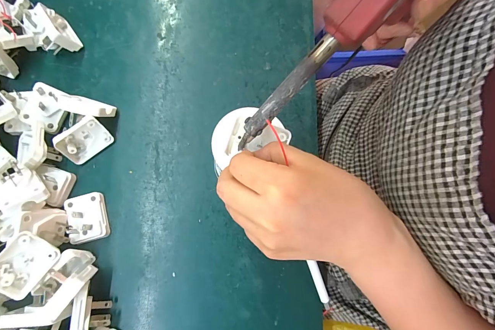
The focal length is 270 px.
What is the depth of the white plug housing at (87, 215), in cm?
28.0
